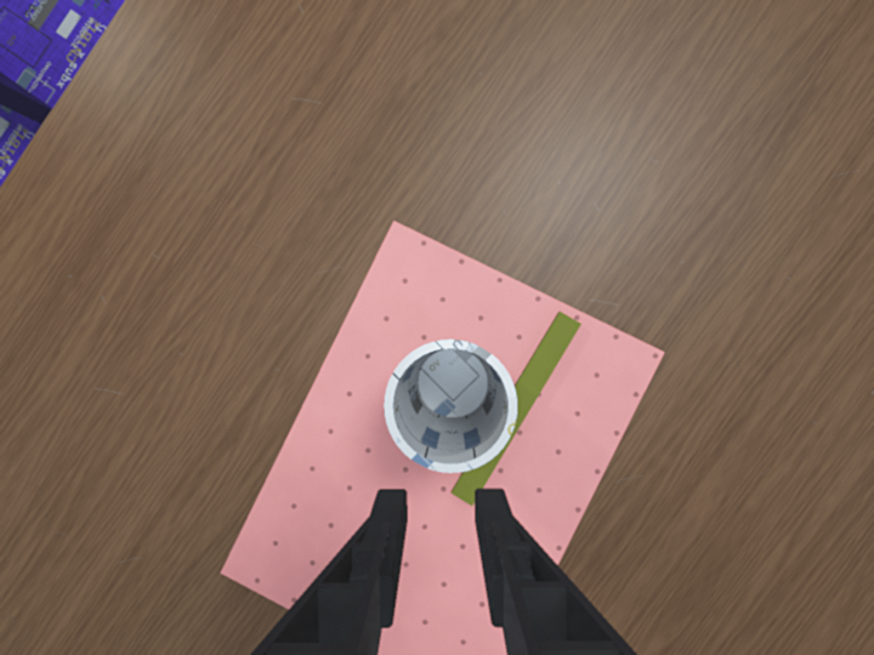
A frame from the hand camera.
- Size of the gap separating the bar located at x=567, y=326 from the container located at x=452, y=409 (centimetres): 1.1 centimetres
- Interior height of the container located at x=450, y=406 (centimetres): 10.4 centimetres
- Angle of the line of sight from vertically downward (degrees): 3 degrees
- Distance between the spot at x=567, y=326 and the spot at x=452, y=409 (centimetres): 10.0 centimetres
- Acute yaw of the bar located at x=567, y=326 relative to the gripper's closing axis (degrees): 59 degrees
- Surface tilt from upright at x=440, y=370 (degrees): 90 degrees
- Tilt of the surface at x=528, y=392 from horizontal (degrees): 0 degrees
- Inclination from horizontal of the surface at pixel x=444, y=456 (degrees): 90 degrees
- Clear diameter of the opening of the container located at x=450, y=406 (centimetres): 5.6 centimetres
